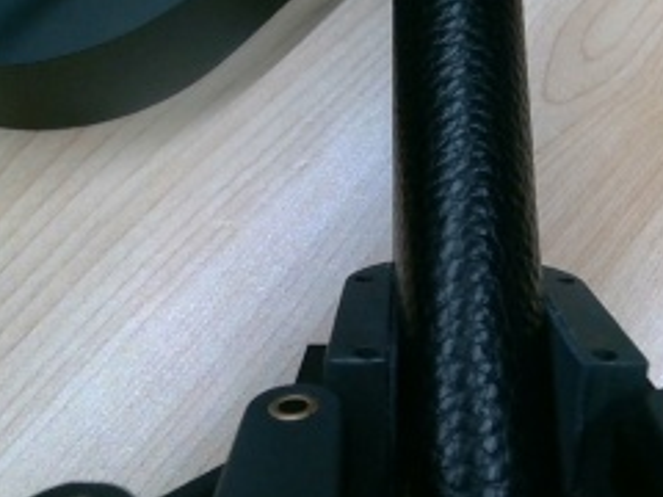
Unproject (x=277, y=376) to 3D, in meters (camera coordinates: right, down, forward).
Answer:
(-0.014, 0.035, 0.166)

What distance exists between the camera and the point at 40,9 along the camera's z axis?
0.735 ft

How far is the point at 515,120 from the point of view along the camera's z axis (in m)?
0.094

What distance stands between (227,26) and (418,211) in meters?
0.133

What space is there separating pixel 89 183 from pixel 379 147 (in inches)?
3.55

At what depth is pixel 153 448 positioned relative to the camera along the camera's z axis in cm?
16.3

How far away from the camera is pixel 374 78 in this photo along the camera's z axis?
0.650ft

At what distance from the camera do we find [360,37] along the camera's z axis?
20.5cm

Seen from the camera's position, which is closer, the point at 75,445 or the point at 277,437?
the point at 277,437

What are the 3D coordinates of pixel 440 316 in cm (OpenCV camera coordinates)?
(1.5, 0.9, 8.2)

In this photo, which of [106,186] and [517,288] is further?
[106,186]

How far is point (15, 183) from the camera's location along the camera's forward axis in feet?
0.652

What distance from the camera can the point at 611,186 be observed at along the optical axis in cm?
17.4

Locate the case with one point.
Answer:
(465, 156)

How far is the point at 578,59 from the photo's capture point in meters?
0.192

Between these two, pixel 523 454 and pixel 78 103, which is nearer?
pixel 523 454

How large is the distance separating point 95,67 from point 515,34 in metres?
0.128
